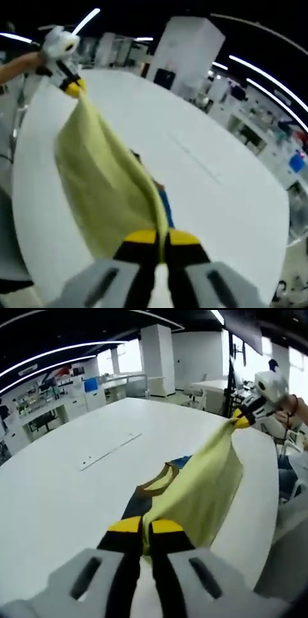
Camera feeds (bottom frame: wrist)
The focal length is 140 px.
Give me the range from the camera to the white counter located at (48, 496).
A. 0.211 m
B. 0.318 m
B. 0.318 m
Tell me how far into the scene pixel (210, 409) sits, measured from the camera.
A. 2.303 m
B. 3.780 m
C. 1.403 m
A. 2.303 m
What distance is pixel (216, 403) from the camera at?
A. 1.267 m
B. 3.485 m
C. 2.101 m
C. 2.101 m
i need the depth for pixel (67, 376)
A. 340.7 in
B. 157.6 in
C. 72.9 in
B. 157.6 in
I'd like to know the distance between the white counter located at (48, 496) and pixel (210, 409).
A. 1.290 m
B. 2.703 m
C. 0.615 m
B. 2.703 m
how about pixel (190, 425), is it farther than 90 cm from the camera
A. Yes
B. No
B. No
